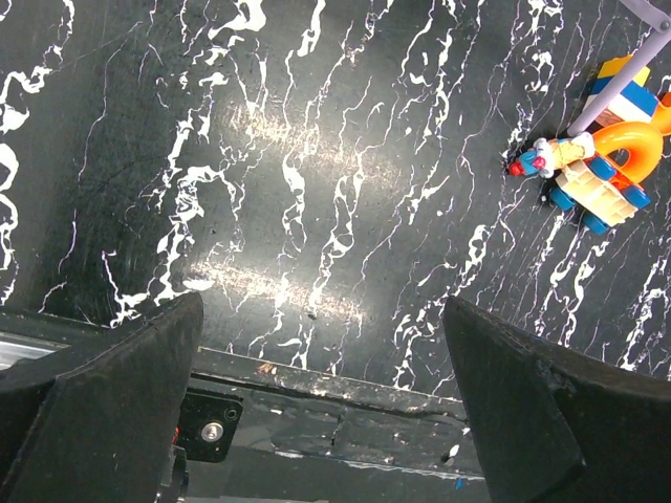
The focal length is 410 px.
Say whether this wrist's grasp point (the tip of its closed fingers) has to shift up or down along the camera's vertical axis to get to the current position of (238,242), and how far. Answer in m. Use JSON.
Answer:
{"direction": "up", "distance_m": 0.029}

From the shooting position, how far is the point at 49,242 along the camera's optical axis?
1.059ft

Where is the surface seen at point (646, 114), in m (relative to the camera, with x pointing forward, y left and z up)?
(0.439, -0.345, 0.152)

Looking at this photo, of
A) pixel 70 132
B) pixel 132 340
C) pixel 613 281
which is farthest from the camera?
pixel 613 281

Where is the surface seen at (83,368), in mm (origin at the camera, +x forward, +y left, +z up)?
(78, 47, -22)

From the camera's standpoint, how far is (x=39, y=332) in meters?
0.34

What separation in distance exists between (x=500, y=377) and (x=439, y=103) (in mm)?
352

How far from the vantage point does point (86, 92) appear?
0.31 metres

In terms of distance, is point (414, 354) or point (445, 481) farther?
point (445, 481)

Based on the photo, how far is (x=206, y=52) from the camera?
32.8cm

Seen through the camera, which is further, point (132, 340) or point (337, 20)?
point (337, 20)

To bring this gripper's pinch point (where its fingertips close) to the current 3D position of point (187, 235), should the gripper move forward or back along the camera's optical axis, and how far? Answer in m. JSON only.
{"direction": "forward", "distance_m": 0.204}

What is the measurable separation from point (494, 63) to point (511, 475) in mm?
414

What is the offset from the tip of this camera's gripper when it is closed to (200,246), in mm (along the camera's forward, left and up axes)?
(210, 109, 25)

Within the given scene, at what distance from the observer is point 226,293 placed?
375 mm

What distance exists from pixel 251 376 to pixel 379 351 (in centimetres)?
13.6

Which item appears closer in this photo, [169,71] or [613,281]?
[169,71]

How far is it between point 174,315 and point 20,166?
27.5 centimetres

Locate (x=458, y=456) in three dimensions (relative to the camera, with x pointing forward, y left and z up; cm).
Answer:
(51.1, -16.4, -25.3)

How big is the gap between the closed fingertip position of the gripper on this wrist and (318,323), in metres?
0.27

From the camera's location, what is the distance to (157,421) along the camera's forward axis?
11.0 cm

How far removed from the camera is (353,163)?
385 mm

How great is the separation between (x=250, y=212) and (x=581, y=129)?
0.34 m

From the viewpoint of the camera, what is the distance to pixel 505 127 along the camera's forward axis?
42.7 cm

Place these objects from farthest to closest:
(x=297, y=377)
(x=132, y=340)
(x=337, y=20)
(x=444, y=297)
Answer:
(x=444, y=297), (x=297, y=377), (x=337, y=20), (x=132, y=340)

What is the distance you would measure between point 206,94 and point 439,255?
27.5 cm

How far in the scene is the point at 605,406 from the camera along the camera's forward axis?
65mm
